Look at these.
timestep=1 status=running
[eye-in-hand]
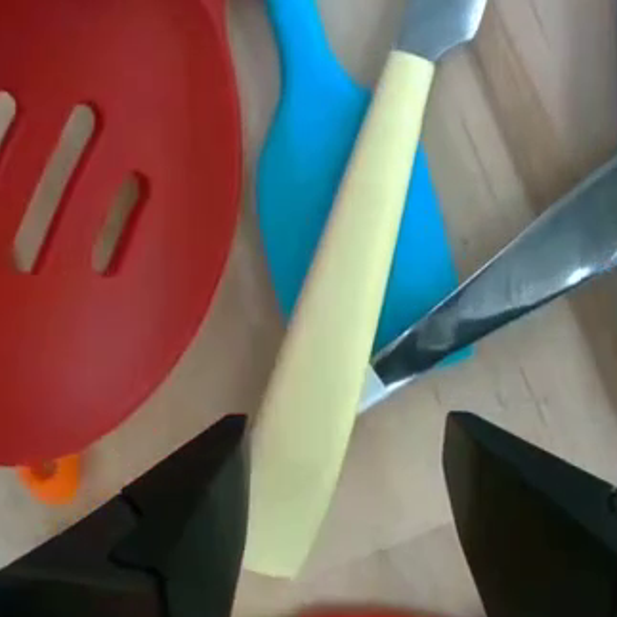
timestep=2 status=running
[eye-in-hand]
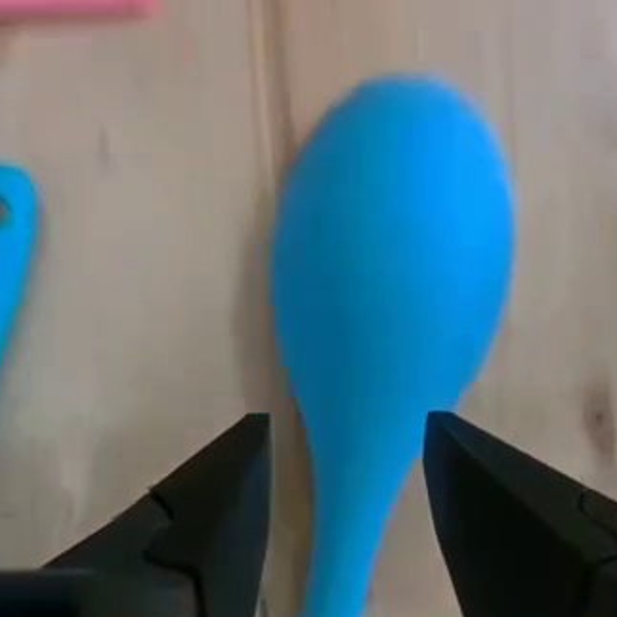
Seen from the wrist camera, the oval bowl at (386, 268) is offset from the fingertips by 0.7 cm right.
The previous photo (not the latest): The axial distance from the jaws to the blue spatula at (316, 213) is 4.8 cm.
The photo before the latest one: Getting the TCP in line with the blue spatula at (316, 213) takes 0.8 cm left and 3.4 cm up.
